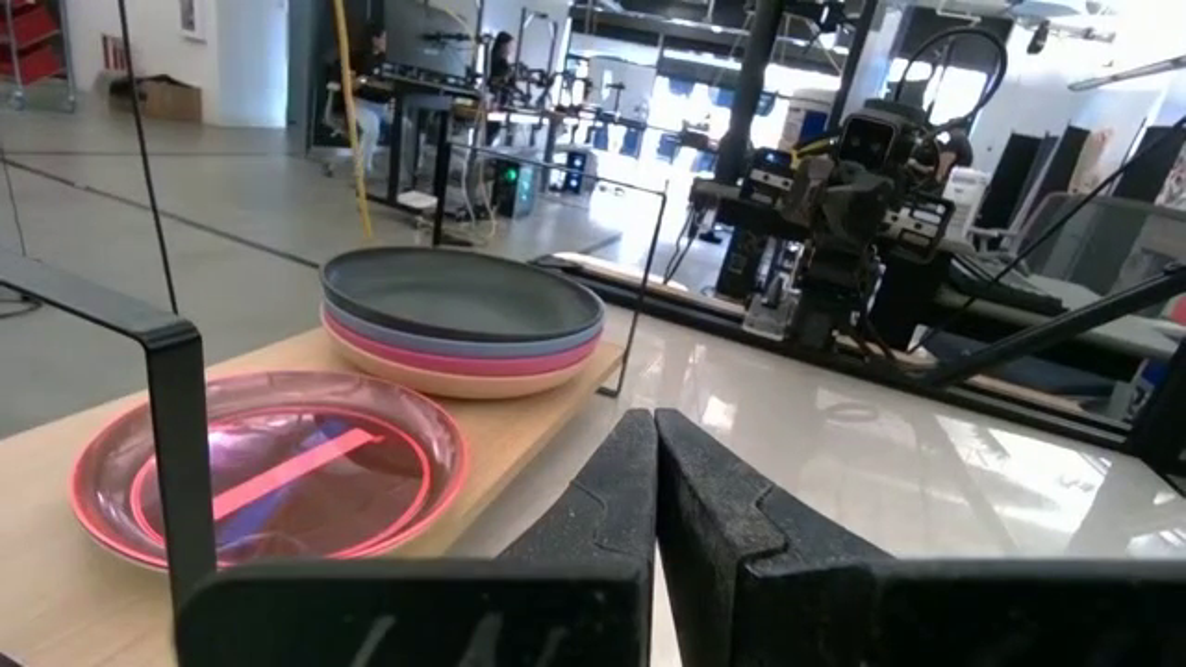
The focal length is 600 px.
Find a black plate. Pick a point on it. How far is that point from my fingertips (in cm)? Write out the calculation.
Where the fingertips would meet: at (653, 443), depth ≈ 11.0 cm
Black plate: at (454, 295), depth ≈ 51.2 cm
Ahead = object depth - fingertip depth = 51.2 - 11.0 = 40.2 cm
Right of the fingertips ≈ -13.2 cm
Down from the fingertips ≈ -5.6 cm
Total distance = √(ahead² + right² + down²) = √(40.2² + (-13.2)² + (-5.6)²) = 42.7 cm
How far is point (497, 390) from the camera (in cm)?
40.1
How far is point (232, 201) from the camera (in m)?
3.756
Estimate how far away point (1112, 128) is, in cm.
412.1
